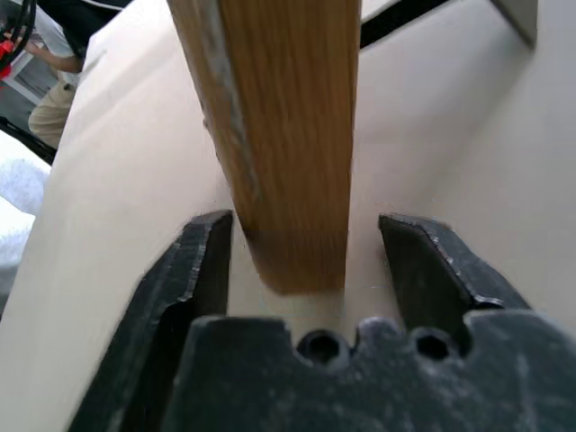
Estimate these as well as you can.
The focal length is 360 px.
The camera's distance to pixel (188, 246) comes out to 0.079 m.
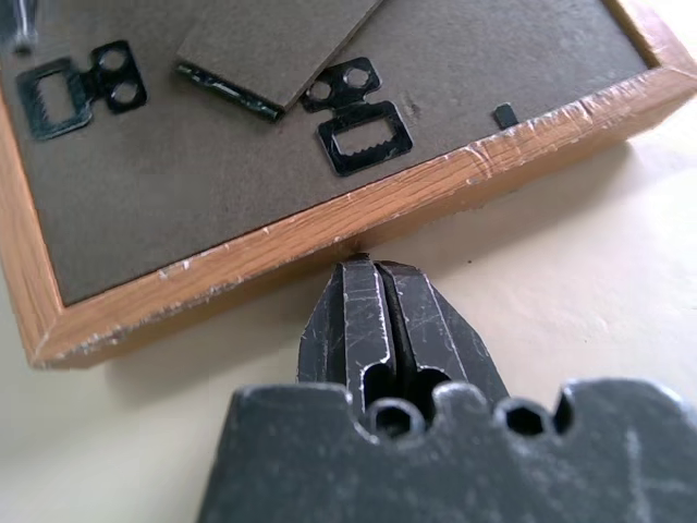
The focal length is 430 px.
The camera's distance to pixel (417, 46) comes out to 0.111 m.
